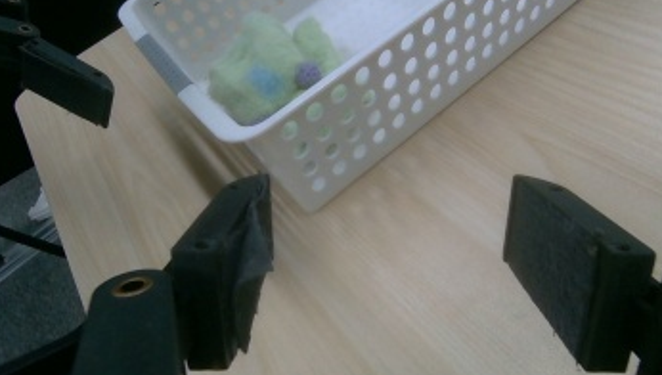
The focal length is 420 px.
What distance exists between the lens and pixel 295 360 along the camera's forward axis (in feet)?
0.674

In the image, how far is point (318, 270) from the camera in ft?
0.748

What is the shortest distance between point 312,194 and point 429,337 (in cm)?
9.5

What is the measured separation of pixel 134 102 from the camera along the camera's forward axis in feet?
1.243

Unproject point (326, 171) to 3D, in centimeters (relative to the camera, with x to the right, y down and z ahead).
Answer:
(-0.2, -0.9, 22.7)

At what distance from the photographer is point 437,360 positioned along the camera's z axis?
184mm

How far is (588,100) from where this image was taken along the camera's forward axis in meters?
0.231

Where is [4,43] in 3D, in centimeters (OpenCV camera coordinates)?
(-13.6, -6.0, 17.7)

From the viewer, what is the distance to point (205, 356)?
0.236 ft

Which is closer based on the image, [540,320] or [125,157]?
[540,320]

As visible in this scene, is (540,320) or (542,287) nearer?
(542,287)

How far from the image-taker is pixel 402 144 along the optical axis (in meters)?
0.256

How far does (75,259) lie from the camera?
292mm

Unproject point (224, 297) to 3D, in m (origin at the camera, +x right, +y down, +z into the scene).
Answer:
(-0.017, 0.018, 0.070)

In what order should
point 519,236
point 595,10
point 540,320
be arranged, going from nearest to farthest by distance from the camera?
point 519,236 → point 540,320 → point 595,10

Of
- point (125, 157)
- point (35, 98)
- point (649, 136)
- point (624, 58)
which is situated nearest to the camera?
point (649, 136)

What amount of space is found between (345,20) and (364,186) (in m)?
0.178

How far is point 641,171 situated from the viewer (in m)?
0.199

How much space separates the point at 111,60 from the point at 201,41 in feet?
0.493

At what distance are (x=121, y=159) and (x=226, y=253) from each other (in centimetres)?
30.8

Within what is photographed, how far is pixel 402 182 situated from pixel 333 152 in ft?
0.153

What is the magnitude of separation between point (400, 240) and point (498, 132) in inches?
3.43

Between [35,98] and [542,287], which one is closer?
[542,287]
